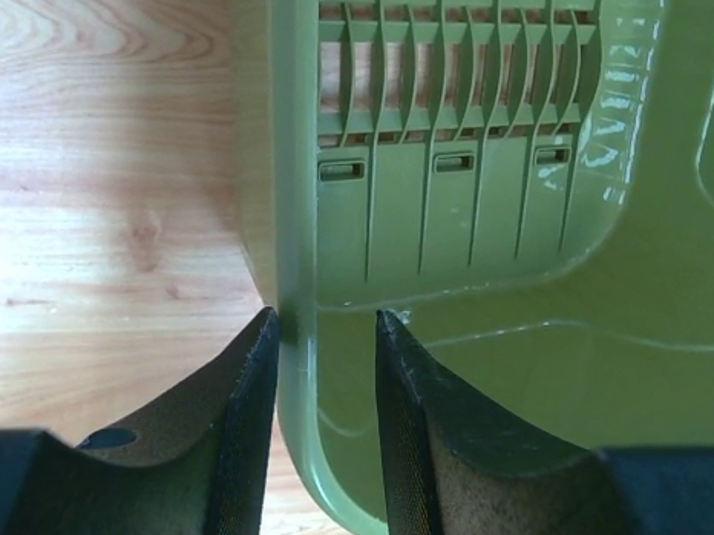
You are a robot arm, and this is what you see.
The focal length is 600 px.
From the lens, the olive-green basket @ [566, 315] is about 33.4 cm away.
Looking through the camera, the spot at [419, 0] is about 27.9 cm away.
Of the two, the spot at [3, 420] and the spot at [601, 209], the one nearest the camera is the spot at [3, 420].
Of the spot at [248, 393] and the spot at [553, 155], the one farther from the camera is the spot at [553, 155].
The camera sees the spot at [598, 304] at a depth of 33.7 cm.
In this image, the depth of the spot at [615, 336] is roughly 31.9 cm.
